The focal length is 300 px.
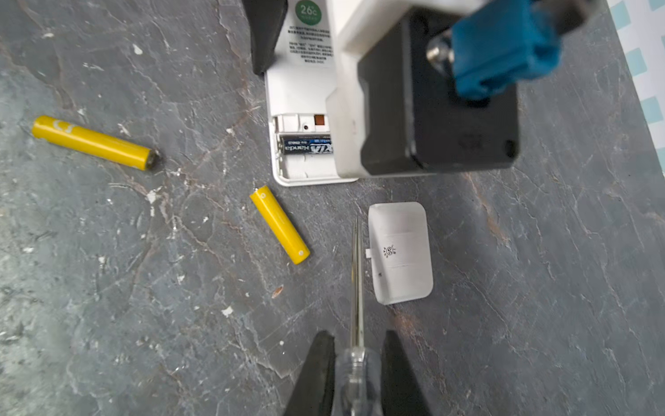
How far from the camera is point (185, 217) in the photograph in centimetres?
15.8

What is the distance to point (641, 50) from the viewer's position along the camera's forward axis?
0.327 m

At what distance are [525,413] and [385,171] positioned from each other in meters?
0.239

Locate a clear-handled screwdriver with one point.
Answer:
(356,278)

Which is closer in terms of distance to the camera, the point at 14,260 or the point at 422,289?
the point at 14,260

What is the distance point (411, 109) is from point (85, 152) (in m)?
0.153

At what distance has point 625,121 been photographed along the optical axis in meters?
0.298

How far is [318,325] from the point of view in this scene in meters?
0.174

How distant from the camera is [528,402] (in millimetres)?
215

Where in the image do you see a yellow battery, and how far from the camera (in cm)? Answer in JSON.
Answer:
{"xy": [281, 225], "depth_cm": 16.4}

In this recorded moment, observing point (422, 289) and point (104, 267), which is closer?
point (104, 267)

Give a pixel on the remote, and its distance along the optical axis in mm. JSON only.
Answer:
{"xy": [298, 88], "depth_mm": 164}

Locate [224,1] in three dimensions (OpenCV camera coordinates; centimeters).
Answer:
(-6.3, -11.4, 17.4)

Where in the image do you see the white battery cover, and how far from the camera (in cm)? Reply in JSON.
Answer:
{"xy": [401, 252], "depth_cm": 19.0}

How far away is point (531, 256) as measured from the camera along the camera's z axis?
0.758 ft

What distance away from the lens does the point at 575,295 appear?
243mm

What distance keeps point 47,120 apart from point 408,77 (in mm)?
158

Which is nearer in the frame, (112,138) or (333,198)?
(112,138)

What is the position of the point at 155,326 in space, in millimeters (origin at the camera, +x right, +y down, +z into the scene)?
(-80, 50, 150)

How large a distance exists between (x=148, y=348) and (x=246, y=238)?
6.0cm

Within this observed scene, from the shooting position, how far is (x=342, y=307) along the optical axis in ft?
0.587
